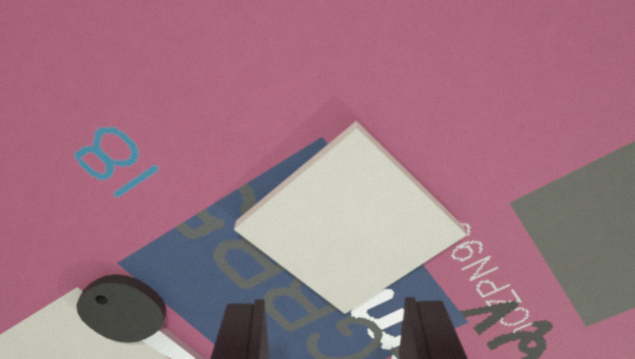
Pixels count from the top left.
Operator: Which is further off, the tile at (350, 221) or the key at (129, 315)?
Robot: The key.
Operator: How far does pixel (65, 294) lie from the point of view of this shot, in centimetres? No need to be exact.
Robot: 17 centimetres.
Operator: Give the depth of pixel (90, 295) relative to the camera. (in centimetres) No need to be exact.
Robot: 16 centimetres.
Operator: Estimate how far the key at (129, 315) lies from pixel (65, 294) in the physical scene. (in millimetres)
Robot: 22 millimetres.
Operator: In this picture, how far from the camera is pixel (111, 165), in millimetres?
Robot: 141 millimetres.
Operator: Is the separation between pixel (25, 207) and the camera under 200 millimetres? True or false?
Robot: True.
